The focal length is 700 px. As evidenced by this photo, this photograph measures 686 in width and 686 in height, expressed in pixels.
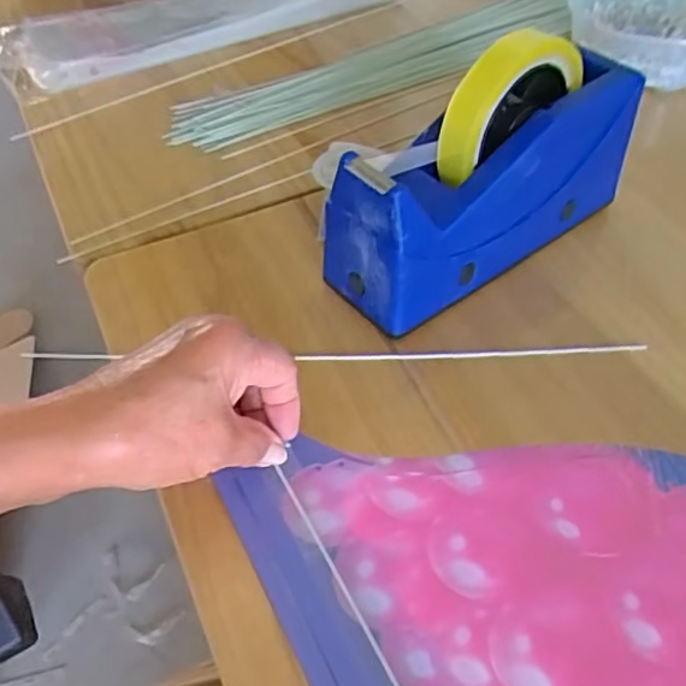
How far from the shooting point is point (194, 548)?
12.95 inches

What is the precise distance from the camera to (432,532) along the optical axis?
0.331m

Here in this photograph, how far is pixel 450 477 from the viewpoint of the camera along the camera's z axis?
35.1 centimetres

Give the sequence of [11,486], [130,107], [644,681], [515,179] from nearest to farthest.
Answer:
[11,486], [644,681], [515,179], [130,107]

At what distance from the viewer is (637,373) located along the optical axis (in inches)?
15.38

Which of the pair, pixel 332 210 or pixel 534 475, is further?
pixel 332 210

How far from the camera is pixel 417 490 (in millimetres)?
347

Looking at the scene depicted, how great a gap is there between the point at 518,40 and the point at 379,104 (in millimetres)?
234

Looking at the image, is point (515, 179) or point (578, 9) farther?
point (578, 9)

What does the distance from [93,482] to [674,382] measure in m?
0.308

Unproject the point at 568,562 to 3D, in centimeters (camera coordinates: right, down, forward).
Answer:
(10.4, 10.1, 32.1)

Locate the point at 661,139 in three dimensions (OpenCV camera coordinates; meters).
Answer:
(0.272, -0.174, 0.597)

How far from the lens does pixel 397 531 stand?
0.332m

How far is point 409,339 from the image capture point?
40.8 centimetres

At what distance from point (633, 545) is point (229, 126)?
42.2 centimetres

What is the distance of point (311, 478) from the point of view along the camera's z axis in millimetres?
351

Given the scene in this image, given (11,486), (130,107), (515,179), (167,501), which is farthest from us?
(130,107)

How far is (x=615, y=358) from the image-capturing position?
0.398 metres

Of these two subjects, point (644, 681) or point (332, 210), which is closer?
point (644, 681)

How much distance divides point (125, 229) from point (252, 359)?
0.239 m

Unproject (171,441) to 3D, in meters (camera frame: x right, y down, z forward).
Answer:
(-0.069, 0.039, 0.279)

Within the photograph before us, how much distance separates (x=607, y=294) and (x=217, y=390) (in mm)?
262

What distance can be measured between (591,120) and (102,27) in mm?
494
